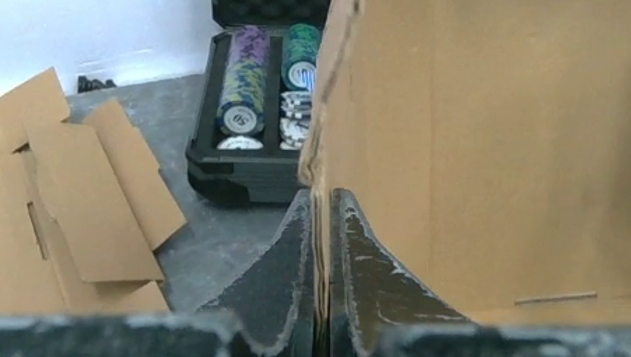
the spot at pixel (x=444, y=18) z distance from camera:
34.2 centimeters.
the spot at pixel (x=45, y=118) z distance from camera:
50.1 centimeters.
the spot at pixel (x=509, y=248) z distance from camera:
41.6 centimeters.
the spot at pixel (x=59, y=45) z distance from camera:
59.5 centimeters.
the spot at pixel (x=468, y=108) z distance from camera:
37.0 centimeters.
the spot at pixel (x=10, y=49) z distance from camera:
58.0 centimeters.
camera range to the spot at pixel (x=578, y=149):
38.9 centimeters.
